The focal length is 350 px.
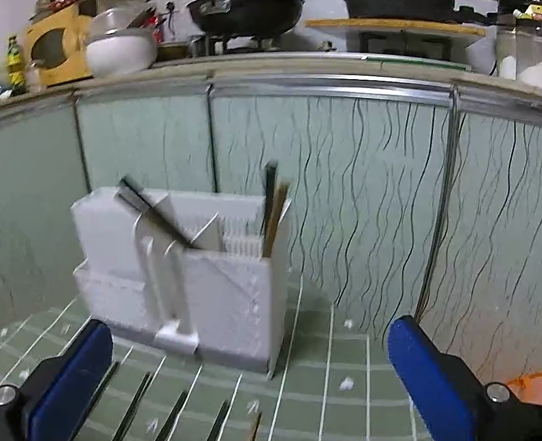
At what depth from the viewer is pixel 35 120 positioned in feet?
2.302

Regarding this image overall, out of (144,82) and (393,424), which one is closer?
(393,424)

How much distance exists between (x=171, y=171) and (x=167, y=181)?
31 millimetres

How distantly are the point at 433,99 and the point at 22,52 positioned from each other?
4.748ft

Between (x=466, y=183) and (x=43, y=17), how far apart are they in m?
1.462

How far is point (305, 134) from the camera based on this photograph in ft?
1.955

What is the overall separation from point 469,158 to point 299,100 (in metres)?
0.302

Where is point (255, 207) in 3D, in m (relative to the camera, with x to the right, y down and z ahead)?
(-0.016, -0.013, 0.358)

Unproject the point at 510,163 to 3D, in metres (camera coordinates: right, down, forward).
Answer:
(0.382, -0.092, 0.446)

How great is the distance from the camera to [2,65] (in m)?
0.936

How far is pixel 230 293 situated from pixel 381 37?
29.35 inches

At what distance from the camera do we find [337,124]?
564 mm

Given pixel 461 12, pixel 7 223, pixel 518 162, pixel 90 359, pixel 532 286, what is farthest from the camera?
pixel 7 223

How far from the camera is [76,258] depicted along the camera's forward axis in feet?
2.980

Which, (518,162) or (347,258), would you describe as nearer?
(518,162)

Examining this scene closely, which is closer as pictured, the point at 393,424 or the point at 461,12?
the point at 393,424

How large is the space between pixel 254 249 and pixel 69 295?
0.807 m

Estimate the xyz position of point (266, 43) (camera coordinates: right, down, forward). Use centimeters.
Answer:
(-0.6, -50.8, 89.9)

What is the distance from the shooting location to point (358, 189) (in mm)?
595

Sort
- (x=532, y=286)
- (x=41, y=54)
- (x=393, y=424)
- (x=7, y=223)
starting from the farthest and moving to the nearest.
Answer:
1. (x=41, y=54)
2. (x=7, y=223)
3. (x=532, y=286)
4. (x=393, y=424)

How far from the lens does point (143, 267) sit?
13.00 inches

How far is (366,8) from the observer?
66.2 cm

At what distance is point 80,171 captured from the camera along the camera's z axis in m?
0.877
